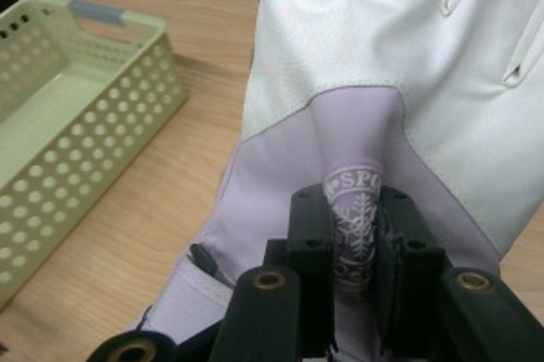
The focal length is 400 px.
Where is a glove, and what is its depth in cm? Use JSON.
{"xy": [430, 86], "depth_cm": 10.0}
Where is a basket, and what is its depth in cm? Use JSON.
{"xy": [55, 90], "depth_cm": 46.7}
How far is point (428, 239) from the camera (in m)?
0.08
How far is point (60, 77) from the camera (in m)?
0.48
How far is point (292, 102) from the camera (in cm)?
10.8
